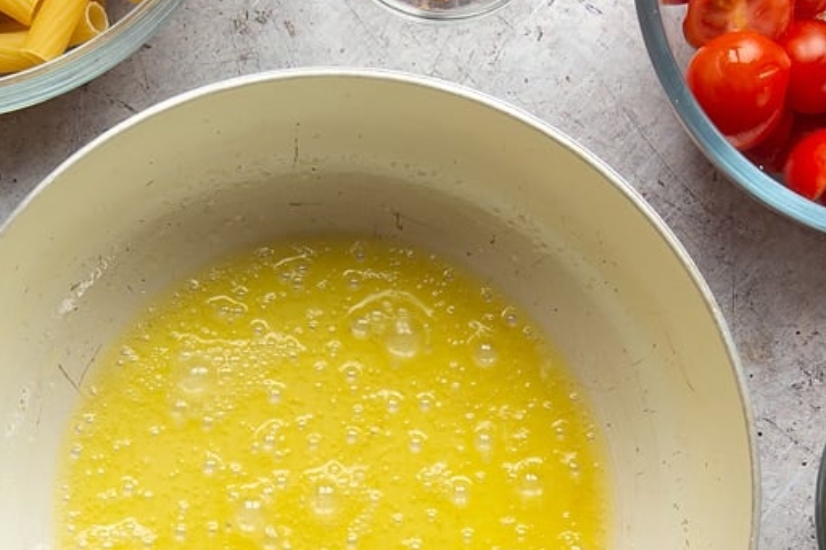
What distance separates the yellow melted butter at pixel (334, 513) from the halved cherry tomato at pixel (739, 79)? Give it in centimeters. 16.9 centimeters
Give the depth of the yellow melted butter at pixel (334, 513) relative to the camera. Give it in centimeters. 59.2 centimeters
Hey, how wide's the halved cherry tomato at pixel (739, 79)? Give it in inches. 1.1 inches
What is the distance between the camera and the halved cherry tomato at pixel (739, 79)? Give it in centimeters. 56.6 centimeters
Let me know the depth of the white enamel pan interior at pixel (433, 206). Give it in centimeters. 59.1 centimeters
